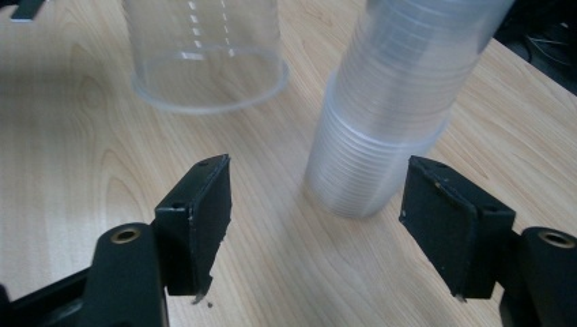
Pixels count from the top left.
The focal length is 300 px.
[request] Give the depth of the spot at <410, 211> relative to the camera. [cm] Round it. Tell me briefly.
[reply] About 10 cm from the camera.
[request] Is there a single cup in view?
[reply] yes
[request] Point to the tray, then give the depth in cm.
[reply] The camera can't see the tray from here.
